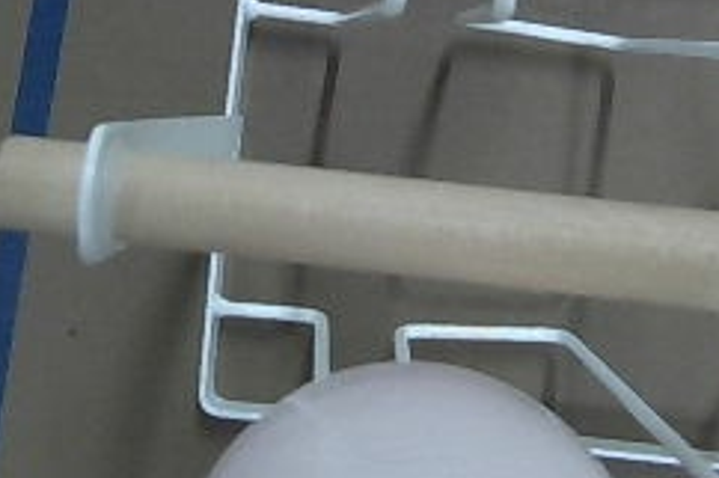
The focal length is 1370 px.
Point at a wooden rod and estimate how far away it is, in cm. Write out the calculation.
Location: (655, 247)
Edge pixels: (693, 309), (703, 211)
Apparent span = sqrt((703 - 693)**2 + (309 - 211)**2) = 99 px
Real span ~ 1.4 cm
Depth = focal length * real span / apparent span = 1370 * 1.4 / 99 = 19.4 cm
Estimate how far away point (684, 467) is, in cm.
35.1
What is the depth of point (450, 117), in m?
0.363
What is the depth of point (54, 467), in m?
0.364
